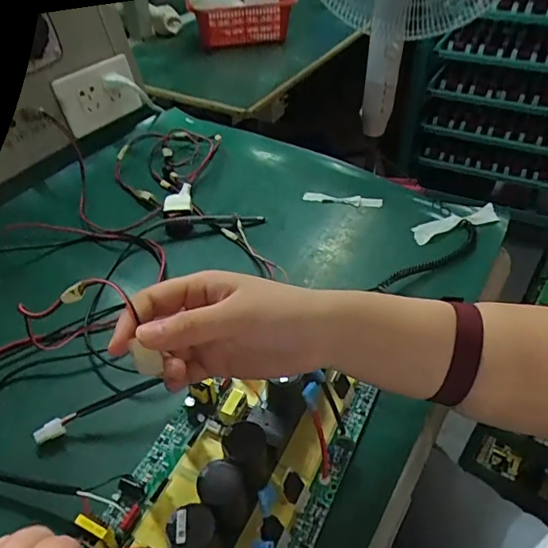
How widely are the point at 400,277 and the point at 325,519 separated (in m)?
0.246

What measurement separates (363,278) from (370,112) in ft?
1.794

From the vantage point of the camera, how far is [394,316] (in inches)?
12.53

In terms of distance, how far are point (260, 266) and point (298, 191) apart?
0.450 ft

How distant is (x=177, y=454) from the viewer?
36.7 cm

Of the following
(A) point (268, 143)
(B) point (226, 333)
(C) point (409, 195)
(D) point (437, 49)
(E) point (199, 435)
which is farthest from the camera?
(D) point (437, 49)

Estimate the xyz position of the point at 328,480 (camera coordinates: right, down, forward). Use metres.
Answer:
(0.039, 0.149, 0.353)

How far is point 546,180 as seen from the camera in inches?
51.13

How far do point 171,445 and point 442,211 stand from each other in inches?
15.53

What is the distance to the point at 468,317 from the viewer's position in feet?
1.081

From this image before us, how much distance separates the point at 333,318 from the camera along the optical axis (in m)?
0.299

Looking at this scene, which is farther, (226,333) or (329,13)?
(329,13)

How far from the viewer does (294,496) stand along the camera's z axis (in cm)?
33.5

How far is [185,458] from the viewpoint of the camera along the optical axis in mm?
365

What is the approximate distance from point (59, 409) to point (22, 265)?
7.22 inches

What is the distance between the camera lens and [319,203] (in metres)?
0.576

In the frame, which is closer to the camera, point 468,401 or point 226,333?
point 226,333

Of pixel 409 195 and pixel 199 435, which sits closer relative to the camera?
pixel 199 435

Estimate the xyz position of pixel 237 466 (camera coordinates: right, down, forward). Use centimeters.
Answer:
(-2.4, 12.3, 31.3)

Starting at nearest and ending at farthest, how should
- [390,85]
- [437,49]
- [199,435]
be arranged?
[199,435]
[390,85]
[437,49]

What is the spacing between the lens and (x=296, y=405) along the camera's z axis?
376 mm

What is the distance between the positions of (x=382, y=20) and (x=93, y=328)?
619 mm

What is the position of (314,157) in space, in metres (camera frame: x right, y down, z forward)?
(0.052, -0.148, 0.616)
